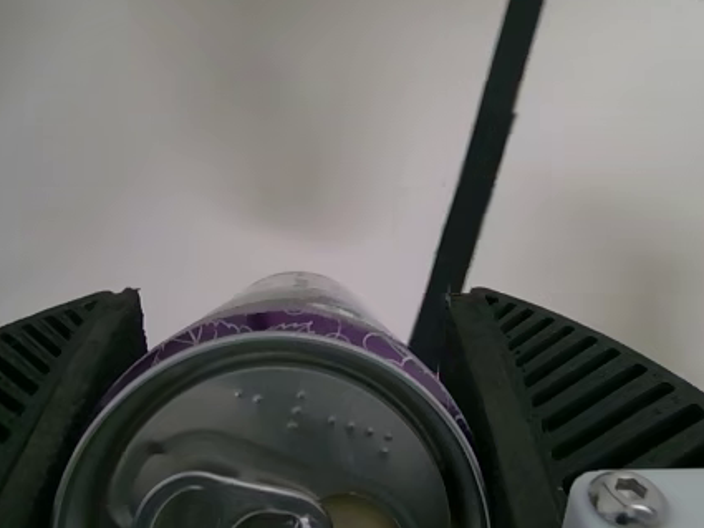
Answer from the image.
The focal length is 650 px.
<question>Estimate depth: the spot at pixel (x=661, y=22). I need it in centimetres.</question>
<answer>33.6 cm</answer>
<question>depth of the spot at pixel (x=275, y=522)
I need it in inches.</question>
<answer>3.0 in</answer>
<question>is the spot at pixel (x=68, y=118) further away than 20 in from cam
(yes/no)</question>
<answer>no</answer>
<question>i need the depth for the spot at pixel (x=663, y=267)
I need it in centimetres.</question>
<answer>33.6 cm</answer>
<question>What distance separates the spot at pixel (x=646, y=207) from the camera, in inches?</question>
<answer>13.2 in</answer>
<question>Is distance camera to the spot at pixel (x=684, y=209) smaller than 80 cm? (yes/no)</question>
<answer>yes</answer>
